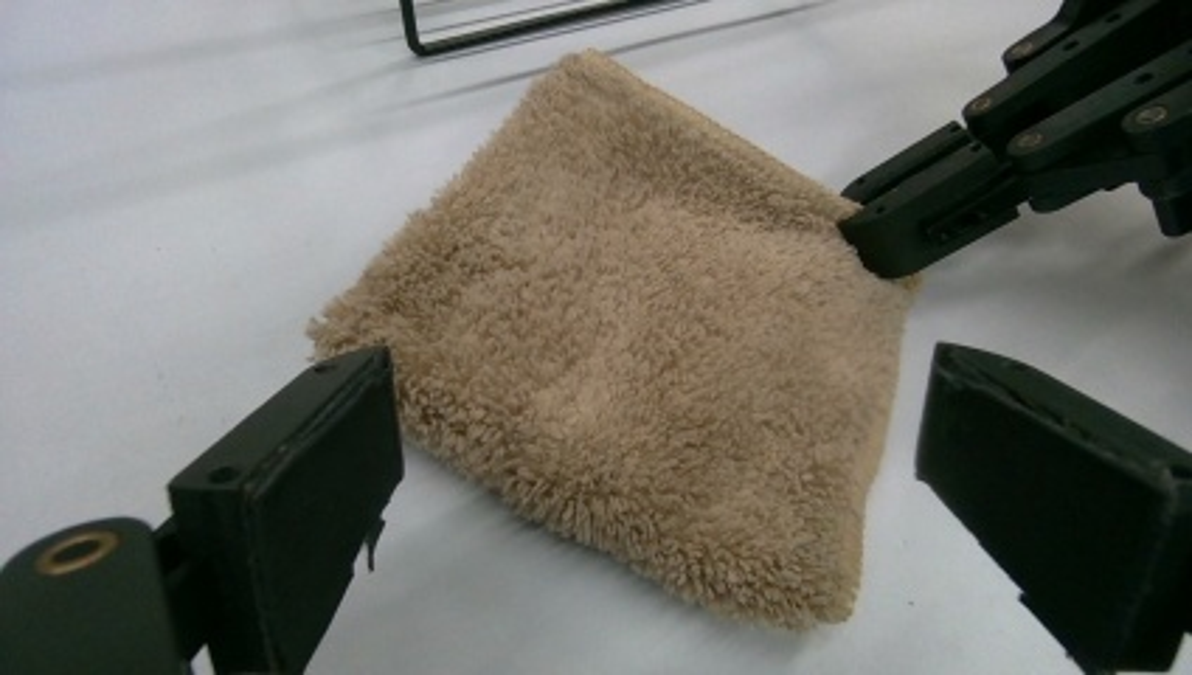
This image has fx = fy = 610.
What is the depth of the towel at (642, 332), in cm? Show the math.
Actual span ≈ 13.0 cm
Endpoints: (429, 205), (876, 471)
Apparent span = √((876 − 429)² + (471 − 205)²) = 520 px
Distance = focal length × actual span / apparent span = 610 × 13.0 / 520 = 15.2 cm
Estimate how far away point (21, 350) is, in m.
0.14
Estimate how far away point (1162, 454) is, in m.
0.06
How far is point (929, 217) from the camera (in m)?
0.17
